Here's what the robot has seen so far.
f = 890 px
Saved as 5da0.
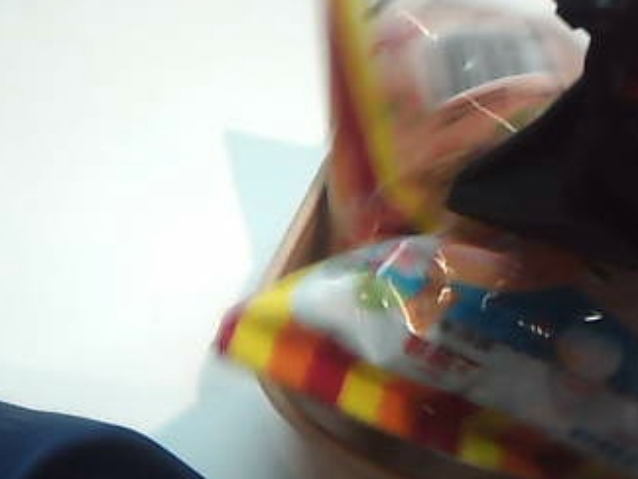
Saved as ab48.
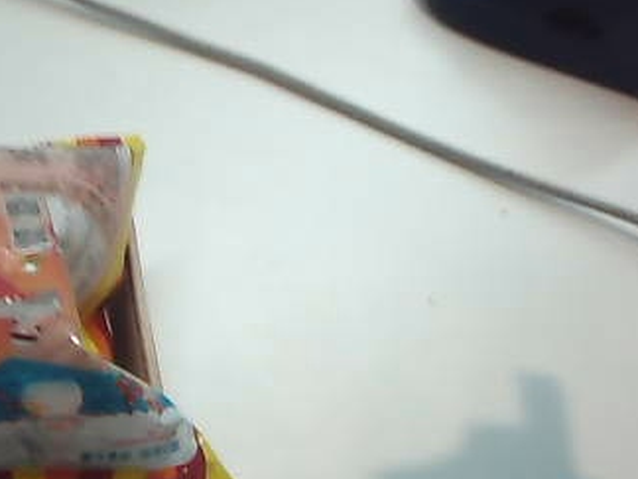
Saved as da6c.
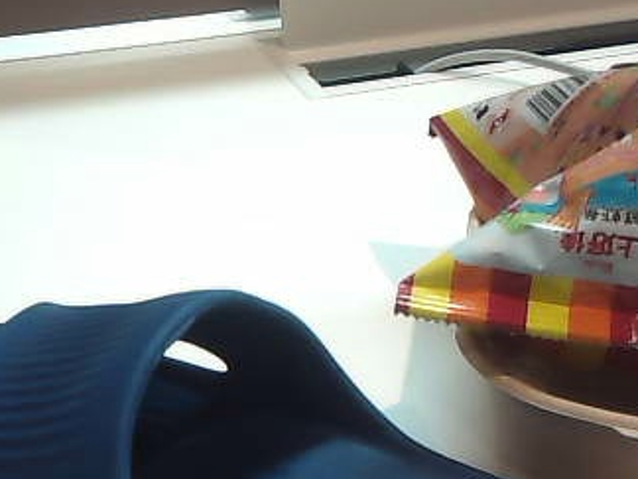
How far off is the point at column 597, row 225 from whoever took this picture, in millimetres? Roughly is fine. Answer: 259
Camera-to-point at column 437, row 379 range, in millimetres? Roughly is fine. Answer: 350
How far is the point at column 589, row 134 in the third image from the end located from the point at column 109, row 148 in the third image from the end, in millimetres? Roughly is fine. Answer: 268
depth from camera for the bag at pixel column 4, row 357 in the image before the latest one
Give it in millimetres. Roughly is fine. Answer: 268
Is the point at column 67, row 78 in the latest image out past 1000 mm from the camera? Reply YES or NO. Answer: NO
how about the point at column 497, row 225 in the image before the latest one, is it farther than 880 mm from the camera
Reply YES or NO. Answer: NO
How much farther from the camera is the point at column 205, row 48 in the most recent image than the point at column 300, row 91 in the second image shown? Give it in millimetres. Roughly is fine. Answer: 163
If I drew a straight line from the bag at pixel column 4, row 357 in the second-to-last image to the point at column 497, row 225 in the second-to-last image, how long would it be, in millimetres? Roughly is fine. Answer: 319
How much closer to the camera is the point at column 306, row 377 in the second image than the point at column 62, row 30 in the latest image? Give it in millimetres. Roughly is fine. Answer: 249
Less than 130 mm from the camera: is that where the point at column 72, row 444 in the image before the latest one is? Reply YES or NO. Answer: NO
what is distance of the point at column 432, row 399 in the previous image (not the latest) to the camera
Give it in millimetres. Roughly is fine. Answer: 433
